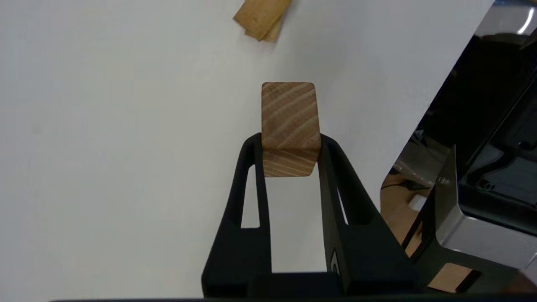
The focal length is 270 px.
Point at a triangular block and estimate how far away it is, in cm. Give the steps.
Position in the image: (288, 128)
Opposite edges: (261, 129), (319, 129)
Size in the image = 319 − 261 = 58 px
Physical size ≈ 2.6 cm
Depth = focal length × physical size / size in the image = 270 × 2.6 / 58 = 12.1 cm
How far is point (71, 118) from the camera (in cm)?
30.2
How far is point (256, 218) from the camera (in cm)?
36.2
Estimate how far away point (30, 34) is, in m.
0.265
